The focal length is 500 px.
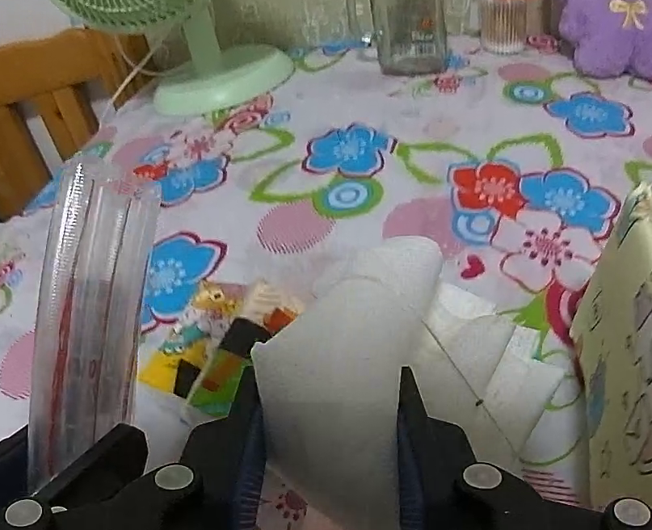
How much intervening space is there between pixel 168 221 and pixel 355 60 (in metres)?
0.32

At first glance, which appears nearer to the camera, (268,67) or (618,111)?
(618,111)

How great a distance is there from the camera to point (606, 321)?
0.541 feet

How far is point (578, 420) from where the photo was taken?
193mm

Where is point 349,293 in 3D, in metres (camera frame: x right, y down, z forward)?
(0.006, 0.007, 0.126)

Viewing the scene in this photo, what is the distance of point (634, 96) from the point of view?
1.298ft

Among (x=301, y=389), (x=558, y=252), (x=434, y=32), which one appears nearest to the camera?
(x=301, y=389)

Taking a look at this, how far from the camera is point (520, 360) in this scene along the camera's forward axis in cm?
12.6

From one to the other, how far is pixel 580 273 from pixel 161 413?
236mm

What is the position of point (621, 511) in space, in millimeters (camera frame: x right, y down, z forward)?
(48, 40, 64)

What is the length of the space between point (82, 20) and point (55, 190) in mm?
177

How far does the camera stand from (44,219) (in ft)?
1.33

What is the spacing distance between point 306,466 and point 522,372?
6.2 centimetres

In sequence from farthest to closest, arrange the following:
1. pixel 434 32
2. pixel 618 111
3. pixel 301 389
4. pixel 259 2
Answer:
pixel 259 2, pixel 434 32, pixel 618 111, pixel 301 389

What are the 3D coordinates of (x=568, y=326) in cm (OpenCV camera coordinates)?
(12.3, 3.2, 23.0)

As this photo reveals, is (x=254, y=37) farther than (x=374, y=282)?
Yes

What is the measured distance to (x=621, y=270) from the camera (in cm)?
14.8

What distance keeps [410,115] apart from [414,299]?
12.90 inches

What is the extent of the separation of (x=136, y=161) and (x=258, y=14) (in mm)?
289

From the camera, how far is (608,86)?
418 millimetres

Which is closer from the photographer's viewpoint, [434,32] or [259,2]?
[434,32]

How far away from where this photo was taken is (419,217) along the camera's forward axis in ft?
1.02

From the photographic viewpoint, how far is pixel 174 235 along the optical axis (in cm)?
34.7
